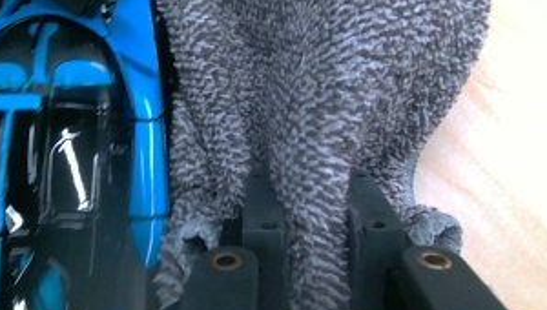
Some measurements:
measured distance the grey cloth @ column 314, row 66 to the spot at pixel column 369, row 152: 0.024 m
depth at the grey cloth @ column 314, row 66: 0.078 m
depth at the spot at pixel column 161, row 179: 0.088 m
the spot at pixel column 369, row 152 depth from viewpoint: 0.089 m
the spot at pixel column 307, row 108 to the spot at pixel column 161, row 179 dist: 0.036 m
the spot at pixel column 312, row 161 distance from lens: 0.075 m
